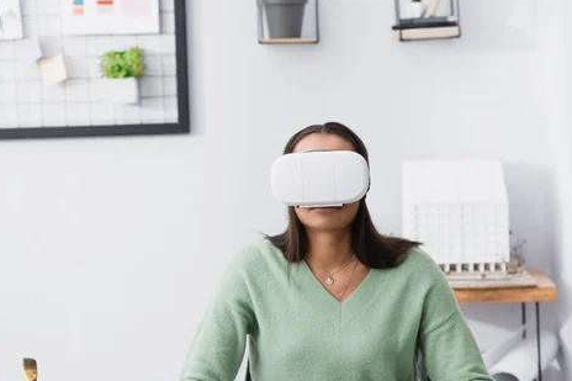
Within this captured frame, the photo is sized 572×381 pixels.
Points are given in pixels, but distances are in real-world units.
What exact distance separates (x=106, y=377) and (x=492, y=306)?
4.24 ft

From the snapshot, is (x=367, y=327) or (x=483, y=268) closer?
(x=367, y=327)

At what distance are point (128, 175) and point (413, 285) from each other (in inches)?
57.0

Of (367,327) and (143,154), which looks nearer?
(367,327)

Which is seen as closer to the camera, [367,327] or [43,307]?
[367,327]

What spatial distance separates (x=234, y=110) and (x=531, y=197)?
3.27 feet

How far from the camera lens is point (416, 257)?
2.04 meters

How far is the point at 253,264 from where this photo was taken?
203 centimetres

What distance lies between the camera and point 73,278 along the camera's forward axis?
321 centimetres

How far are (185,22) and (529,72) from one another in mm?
1107

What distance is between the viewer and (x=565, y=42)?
9.18 ft

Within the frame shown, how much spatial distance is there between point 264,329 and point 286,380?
110 mm

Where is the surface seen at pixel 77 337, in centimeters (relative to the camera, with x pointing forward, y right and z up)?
(322, -69, -49)

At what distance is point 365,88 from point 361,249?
120 cm

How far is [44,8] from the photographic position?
315 centimetres

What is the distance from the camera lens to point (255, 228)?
3176 mm

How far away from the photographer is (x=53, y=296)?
3.22 m

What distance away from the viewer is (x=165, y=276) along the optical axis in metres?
3.20

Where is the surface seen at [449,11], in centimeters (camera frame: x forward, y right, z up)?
(307, 52, 56)

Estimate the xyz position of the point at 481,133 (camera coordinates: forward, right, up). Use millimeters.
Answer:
(3103, 625, 181)

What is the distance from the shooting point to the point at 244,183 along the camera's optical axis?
10.4ft
